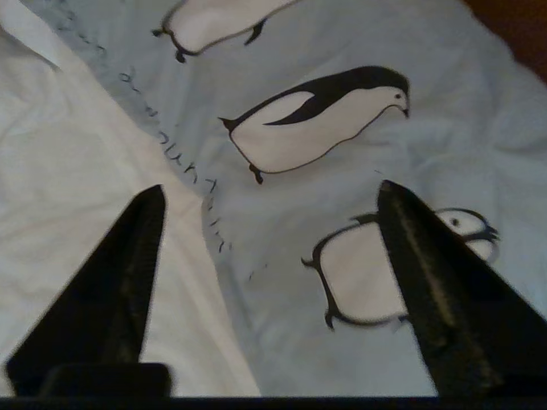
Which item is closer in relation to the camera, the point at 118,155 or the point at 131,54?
the point at 131,54

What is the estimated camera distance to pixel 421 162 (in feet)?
0.81

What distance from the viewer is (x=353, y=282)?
0.24 metres

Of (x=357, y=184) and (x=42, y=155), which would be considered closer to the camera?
(x=357, y=184)

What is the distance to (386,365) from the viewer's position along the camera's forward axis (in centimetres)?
24.3

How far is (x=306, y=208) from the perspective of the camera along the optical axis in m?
0.26

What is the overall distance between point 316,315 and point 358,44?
195 millimetres

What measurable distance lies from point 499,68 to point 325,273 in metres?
0.21

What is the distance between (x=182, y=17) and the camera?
29.3 centimetres

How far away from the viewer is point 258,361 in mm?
272

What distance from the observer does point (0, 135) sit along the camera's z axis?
0.44m

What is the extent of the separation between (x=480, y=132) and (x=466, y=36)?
0.298 ft

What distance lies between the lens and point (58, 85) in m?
0.48

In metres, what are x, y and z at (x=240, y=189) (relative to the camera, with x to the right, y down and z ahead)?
(-0.025, -0.011, 0.267)

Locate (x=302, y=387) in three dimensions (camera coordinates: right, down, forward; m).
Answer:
(0.020, 0.125, 0.253)

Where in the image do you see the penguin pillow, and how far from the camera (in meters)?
(278, 296), 0.258 meters

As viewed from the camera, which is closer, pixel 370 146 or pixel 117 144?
pixel 370 146

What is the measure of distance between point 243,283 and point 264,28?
19.6 centimetres
